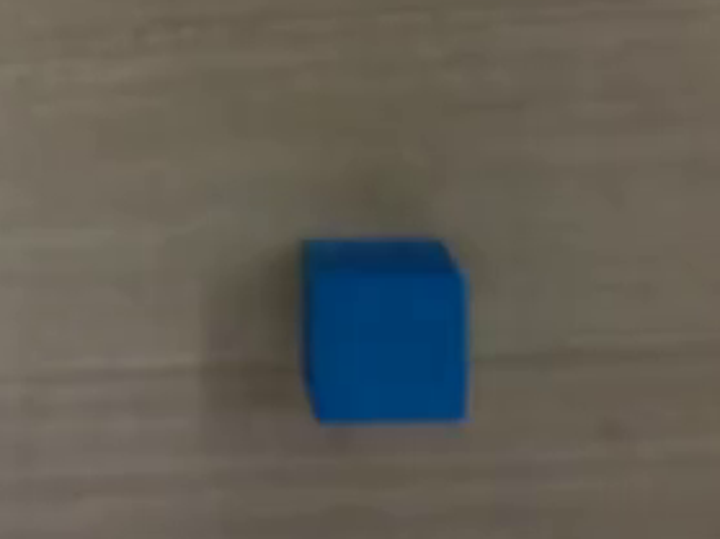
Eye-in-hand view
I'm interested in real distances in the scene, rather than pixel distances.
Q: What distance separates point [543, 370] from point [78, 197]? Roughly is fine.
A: 91 mm
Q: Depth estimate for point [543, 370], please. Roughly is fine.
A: 297 mm
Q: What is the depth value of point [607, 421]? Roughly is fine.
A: 301 mm
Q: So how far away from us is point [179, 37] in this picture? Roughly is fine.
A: 273 mm
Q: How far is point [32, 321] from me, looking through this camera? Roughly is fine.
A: 283 mm
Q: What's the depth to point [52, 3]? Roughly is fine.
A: 269 mm
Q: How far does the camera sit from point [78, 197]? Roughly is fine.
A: 278 mm
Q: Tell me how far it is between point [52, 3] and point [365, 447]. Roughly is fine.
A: 100 mm
